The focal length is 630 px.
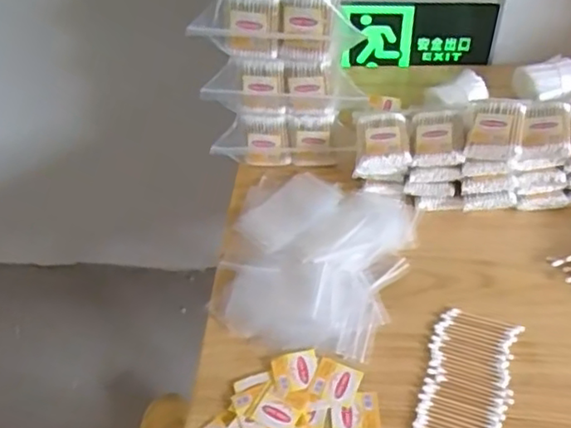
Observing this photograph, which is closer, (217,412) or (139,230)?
(217,412)

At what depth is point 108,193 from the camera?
1563 millimetres

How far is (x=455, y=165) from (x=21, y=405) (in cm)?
91.8

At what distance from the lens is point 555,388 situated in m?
0.561

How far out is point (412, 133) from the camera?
704 mm

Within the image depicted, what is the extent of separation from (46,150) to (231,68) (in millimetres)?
876

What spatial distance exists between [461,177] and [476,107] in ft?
0.275

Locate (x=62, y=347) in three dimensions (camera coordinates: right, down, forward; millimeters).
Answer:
(-415, 249, 1202)

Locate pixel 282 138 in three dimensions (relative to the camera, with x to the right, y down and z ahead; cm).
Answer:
(-0.3, -8.9, 74.5)

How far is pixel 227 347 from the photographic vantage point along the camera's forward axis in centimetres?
61.4

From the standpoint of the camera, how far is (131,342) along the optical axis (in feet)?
3.964

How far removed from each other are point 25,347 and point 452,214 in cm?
87.6

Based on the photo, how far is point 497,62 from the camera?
873 mm

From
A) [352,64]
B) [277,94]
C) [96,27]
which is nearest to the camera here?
[277,94]

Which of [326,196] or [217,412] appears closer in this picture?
[217,412]

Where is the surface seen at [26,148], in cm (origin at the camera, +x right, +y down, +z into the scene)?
(-56.1, -14.3, 139.9)

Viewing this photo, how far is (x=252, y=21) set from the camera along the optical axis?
0.645 metres

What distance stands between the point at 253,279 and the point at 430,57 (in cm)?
44.0

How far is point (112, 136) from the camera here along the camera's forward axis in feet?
4.938

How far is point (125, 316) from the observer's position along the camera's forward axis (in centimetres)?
121.5

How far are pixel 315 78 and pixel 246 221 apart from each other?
177 mm

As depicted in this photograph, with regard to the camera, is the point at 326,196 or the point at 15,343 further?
the point at 15,343

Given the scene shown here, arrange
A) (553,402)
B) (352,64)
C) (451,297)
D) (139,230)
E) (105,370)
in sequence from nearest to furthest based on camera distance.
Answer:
(553,402) < (451,297) < (352,64) < (105,370) < (139,230)
